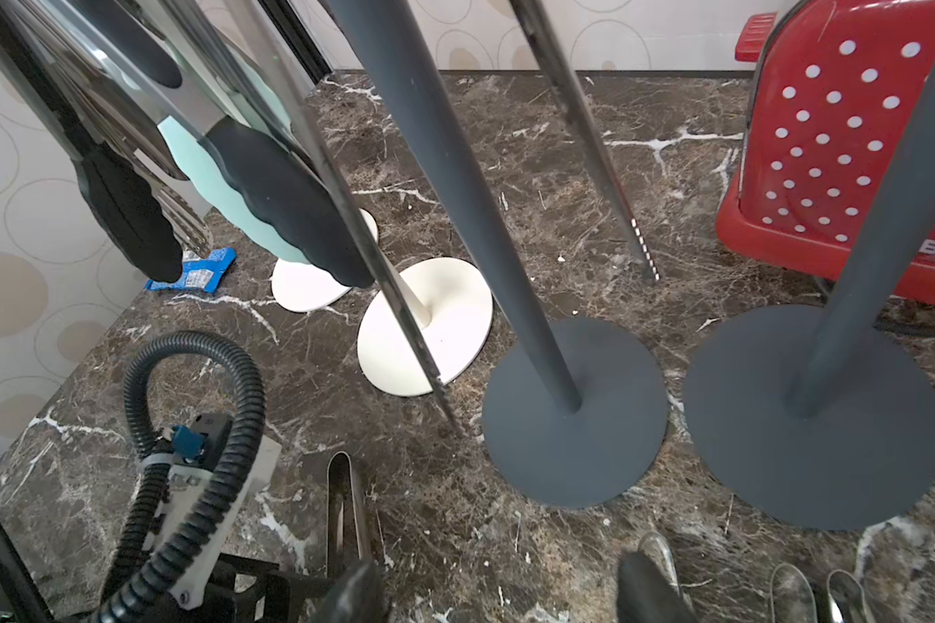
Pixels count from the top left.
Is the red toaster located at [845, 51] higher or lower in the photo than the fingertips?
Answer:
higher
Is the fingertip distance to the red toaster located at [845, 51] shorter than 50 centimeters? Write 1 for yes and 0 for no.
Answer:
1
